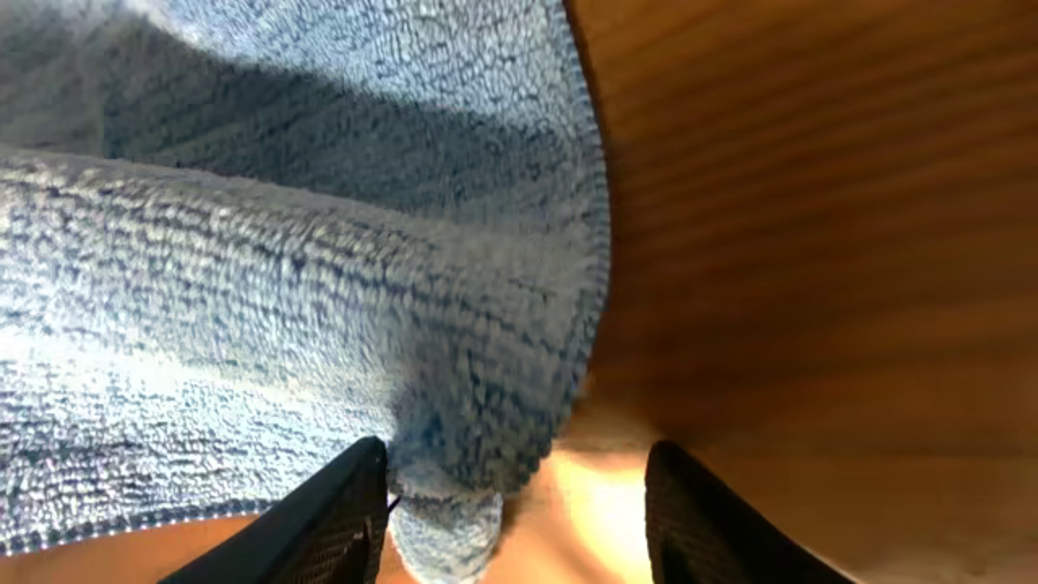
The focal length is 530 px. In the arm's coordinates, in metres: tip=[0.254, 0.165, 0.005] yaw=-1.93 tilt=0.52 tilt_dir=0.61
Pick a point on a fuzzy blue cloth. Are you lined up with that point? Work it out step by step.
Fuzzy blue cloth: at (304, 208)
Where the gripper would land: (513, 483)
Offset right in the image ≈ -0.041 m
Offset up in the image ≈ 0.049 m
Image right, in the arm's axes = (cos(yaw), sin(yaw)) = (cos(-1.93), sin(-1.93)) = (-0.352, -0.936)
Image up, in the arm's axes = (-sin(yaw), cos(yaw)) = (0.936, -0.352)
Move = offset right · image right + offset up · image up = -0.041 · (-0.352, -0.936) + 0.049 · (0.936, -0.352) = (0.060, 0.021) m
Target = tip + move = (0.254, 0.165) + (0.060, 0.021) = (0.314, 0.186) m
Distance to move = √(0.060² + 0.021²) = 0.064 m
Lined up (within 0.02 m)? 0.064 ≥ 0.02, so no
